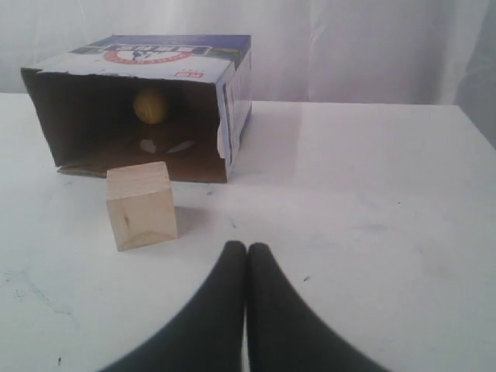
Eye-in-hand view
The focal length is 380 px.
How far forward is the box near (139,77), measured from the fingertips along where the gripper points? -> Looks like 0.348 meters.
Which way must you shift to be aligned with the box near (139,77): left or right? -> Hmm, left.
